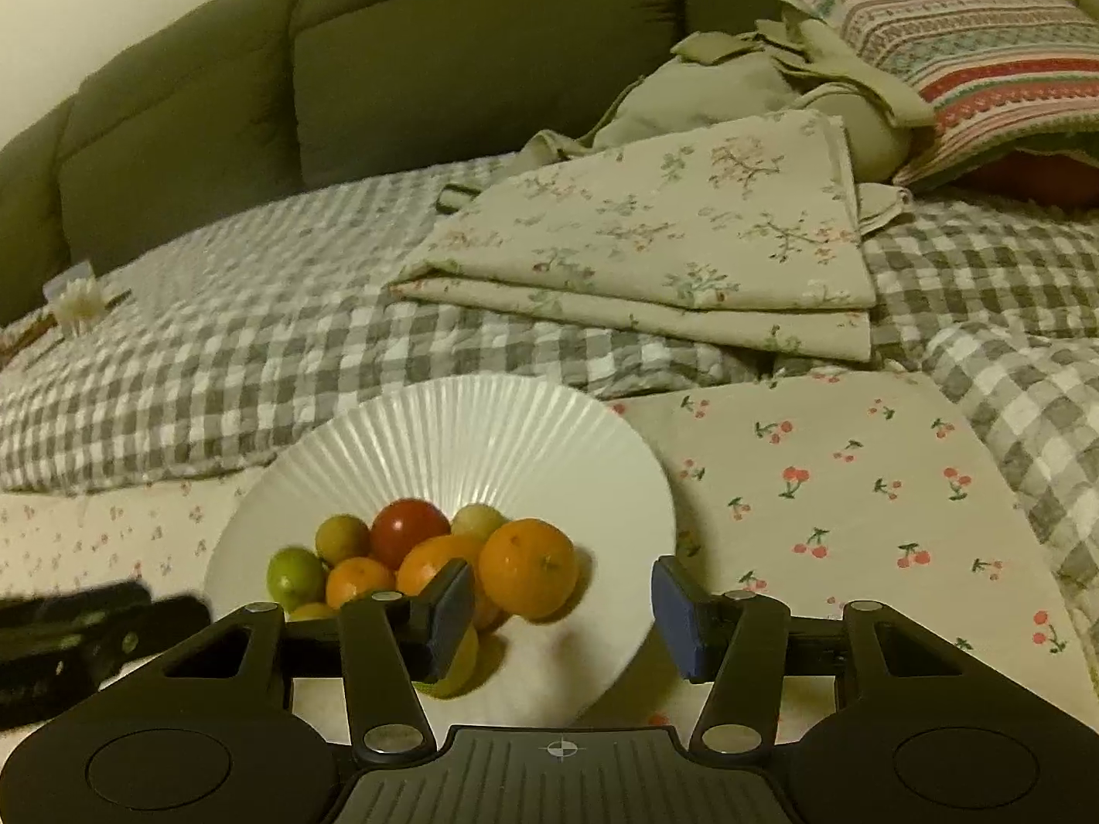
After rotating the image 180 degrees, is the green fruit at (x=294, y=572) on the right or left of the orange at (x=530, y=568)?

Right

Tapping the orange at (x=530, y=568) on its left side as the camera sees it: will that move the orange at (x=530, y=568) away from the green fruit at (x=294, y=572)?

Yes

